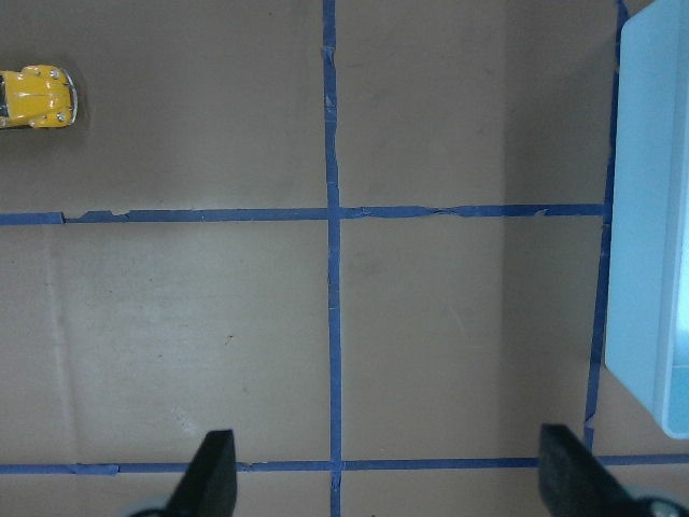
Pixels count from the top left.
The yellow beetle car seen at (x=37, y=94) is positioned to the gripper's left.
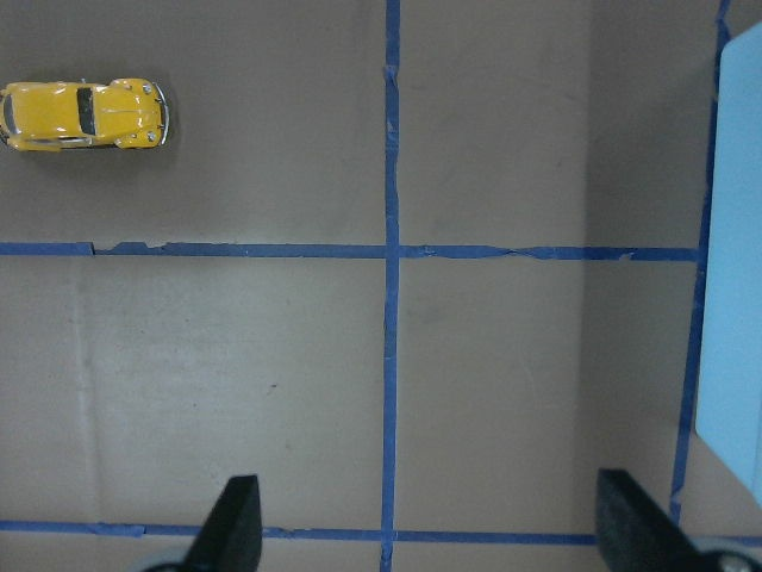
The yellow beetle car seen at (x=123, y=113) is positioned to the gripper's left.
